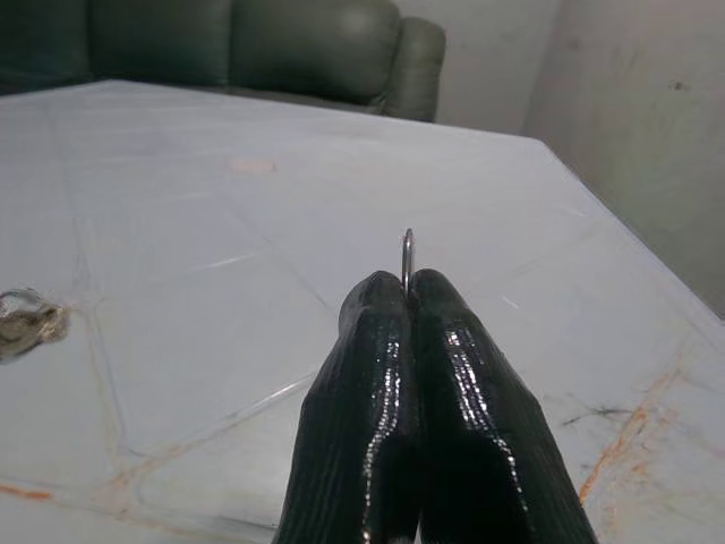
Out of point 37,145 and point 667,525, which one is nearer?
point 667,525

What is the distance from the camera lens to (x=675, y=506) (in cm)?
16.5

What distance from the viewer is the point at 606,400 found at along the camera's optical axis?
212 millimetres

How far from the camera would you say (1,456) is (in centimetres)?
15.5

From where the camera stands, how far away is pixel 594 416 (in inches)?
7.96

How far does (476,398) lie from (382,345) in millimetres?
15

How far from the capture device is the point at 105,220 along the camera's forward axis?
31.5cm

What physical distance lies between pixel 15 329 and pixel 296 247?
0.160m

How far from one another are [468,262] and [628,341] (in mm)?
111

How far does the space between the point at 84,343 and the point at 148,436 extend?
6.5cm

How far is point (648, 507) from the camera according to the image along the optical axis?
16.4 cm

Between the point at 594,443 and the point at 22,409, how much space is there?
0.225 m

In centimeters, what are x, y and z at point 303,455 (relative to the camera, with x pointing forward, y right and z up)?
(6.2, -0.8, -2.5)

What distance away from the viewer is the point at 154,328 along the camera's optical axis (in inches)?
8.62

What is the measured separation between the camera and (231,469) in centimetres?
16.0

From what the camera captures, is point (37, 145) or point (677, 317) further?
point (37, 145)

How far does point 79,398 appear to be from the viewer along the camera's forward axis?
0.178 metres

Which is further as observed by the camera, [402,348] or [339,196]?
[339,196]

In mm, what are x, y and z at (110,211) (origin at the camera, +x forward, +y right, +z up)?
(328, -182, 41)

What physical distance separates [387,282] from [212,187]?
13.50 inches

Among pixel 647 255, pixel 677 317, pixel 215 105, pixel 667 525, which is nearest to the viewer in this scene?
pixel 667 525

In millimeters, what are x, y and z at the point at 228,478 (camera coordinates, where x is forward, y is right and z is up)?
(157, -46, -73)

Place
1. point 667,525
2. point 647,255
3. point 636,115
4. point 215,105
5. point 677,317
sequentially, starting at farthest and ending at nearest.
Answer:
1. point 636,115
2. point 215,105
3. point 647,255
4. point 677,317
5. point 667,525
